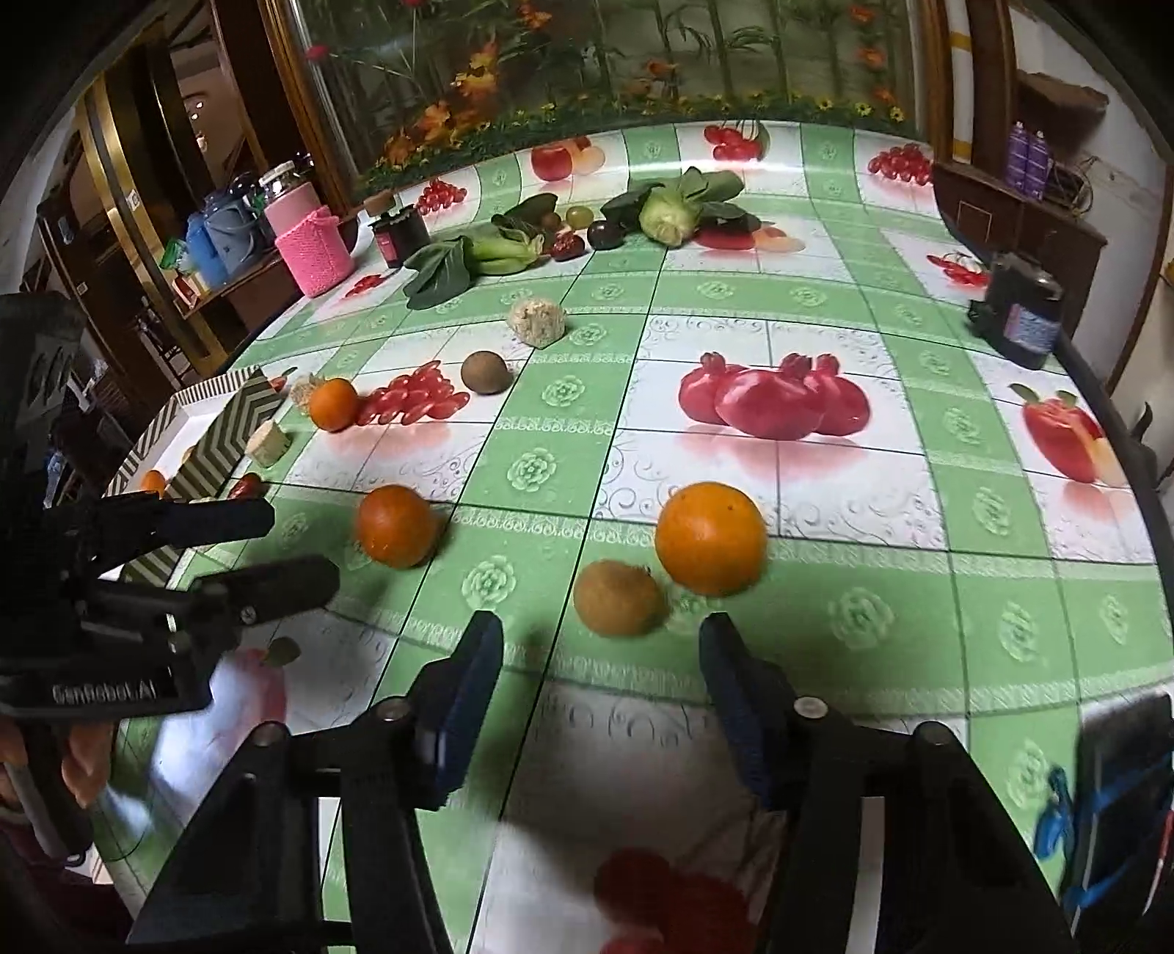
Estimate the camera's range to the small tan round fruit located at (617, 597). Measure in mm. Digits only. 124
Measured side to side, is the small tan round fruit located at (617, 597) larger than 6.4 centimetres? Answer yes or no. no
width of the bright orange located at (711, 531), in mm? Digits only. 32
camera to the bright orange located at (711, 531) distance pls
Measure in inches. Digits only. 5
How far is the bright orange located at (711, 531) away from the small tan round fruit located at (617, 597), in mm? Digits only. 32
